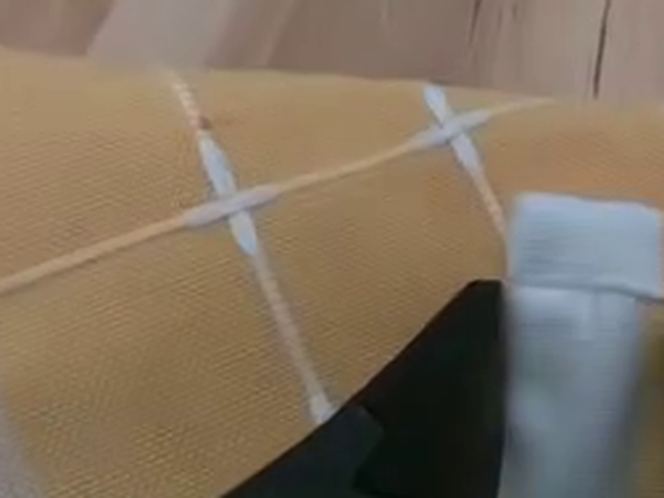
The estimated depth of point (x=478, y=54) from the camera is 12.4 centimeters.
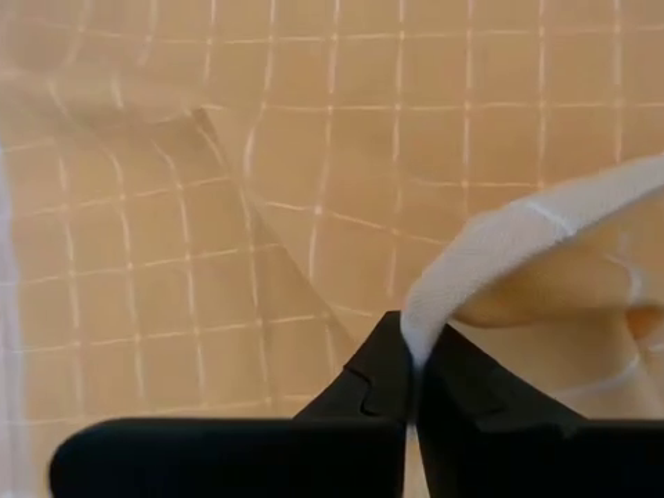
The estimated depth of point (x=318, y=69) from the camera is 21.6 centimeters.
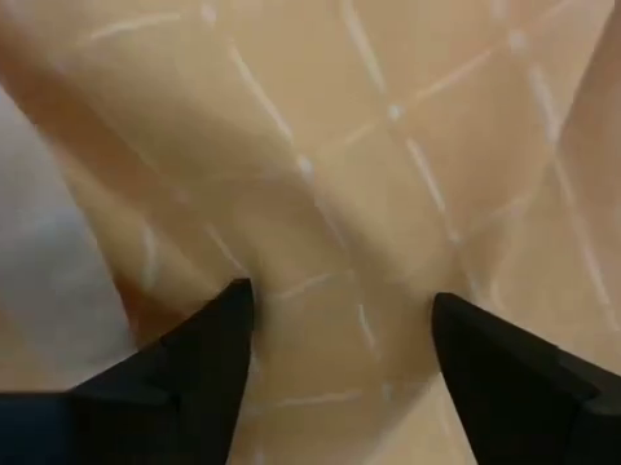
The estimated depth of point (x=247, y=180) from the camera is 9.4 centimeters.
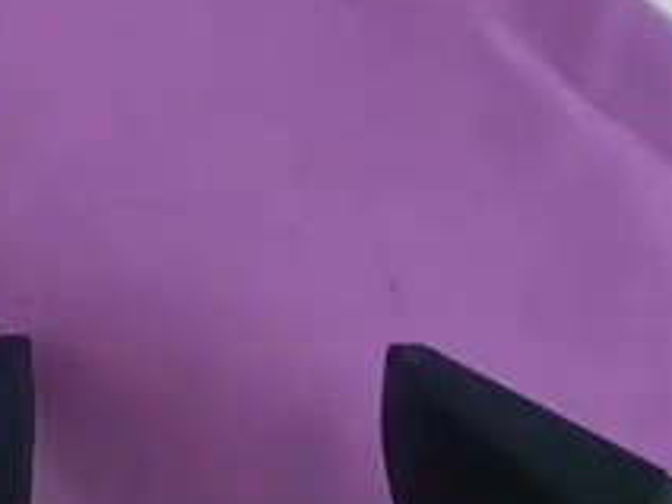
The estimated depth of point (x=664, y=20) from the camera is 19.0 centimeters.
